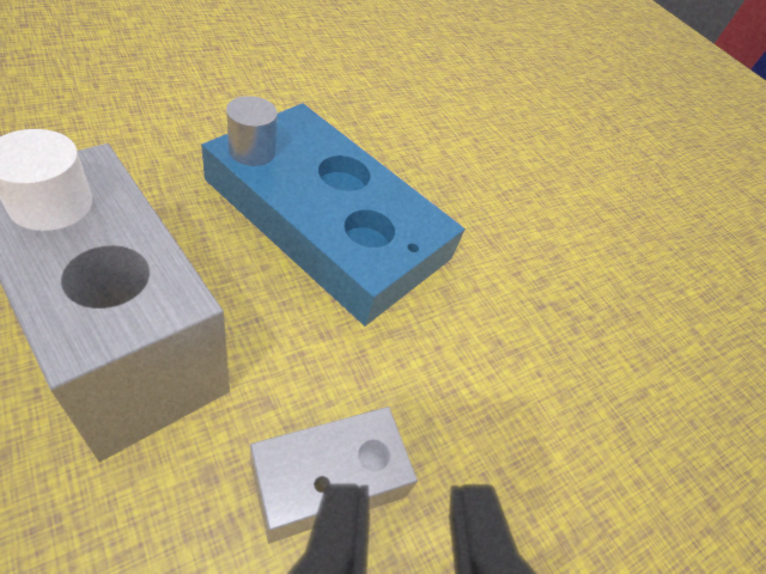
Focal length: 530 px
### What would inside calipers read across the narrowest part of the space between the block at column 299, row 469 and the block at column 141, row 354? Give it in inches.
1.4 in

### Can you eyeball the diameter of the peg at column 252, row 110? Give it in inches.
1.1 in

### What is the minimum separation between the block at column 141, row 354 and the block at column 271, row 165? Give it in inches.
2.4 in

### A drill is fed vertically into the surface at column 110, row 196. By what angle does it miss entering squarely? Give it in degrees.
0°

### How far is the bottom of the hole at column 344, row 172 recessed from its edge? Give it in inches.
0.5 in

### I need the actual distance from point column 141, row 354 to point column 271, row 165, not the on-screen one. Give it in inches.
6.3 in

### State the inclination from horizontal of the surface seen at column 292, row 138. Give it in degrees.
0°

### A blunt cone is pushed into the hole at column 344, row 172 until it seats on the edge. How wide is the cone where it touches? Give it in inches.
1.3 in

